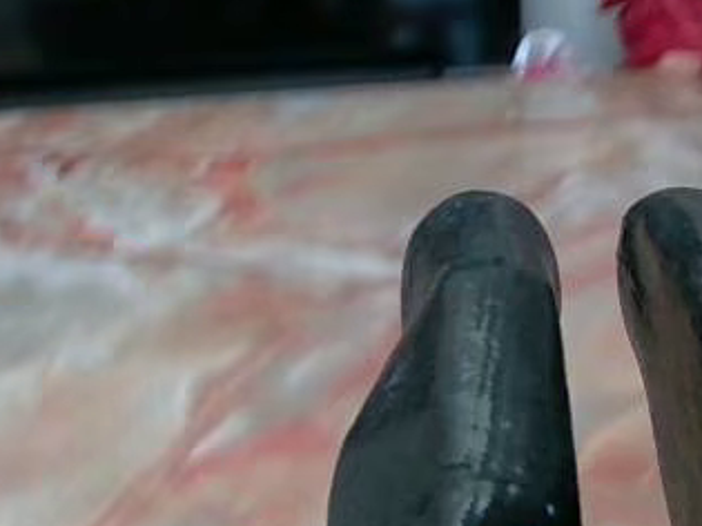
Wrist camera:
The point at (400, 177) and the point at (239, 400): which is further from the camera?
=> The point at (400, 177).
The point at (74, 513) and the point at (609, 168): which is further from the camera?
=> The point at (609, 168).
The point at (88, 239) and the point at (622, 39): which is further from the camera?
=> The point at (622, 39).
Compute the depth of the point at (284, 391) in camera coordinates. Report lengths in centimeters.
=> 36.7 cm.
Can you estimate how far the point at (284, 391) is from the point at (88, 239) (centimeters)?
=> 21.9 cm.
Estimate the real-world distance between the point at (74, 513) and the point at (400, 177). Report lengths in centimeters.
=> 33.9 cm.
